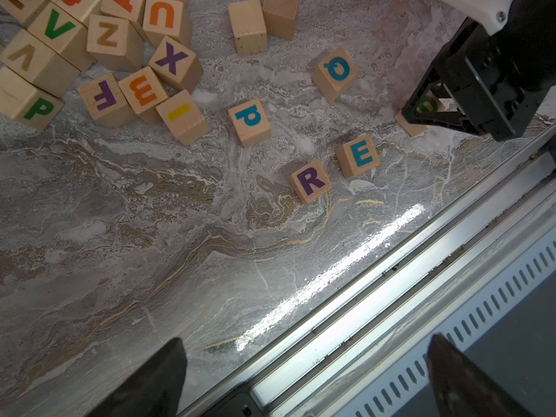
Estimate the camera's range to the point at (45, 175).
[a] 16.5 cm [b] 39.4 cm [c] 60.9 cm [d] 25.5 cm

[d]

please estimate depth for the point at (219, 78)
[a] 25.9 cm [b] 75.1 cm [c] 44.1 cm [d] 15.2 cm

[a]

Estimate the camera's range to the point at (350, 90).
[a] 7.4 cm [b] 26.3 cm [c] 3.9 cm [d] 13.9 cm

[b]

i need the depth for the point at (521, 373)
[a] 26.3 cm [b] 69.4 cm [c] 42.7 cm [d] 16.2 cm

[a]

please estimate depth for the point at (135, 282)
[a] 16.0 cm [b] 25.6 cm

[b]

depth from camera for the point at (96, 356)
[a] 13.9 cm [b] 86.1 cm [c] 46.8 cm [d] 25.5 cm

[d]

Distance of the point at (350, 90) relative to the point at (84, 30)?
[a] 47.1 cm [b] 23.8 cm [c] 6.1 cm [d] 12.1 cm

[b]

